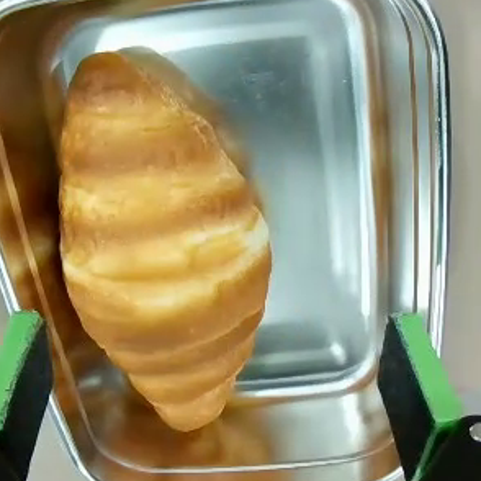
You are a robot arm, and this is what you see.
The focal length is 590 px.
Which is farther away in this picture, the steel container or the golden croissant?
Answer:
the golden croissant
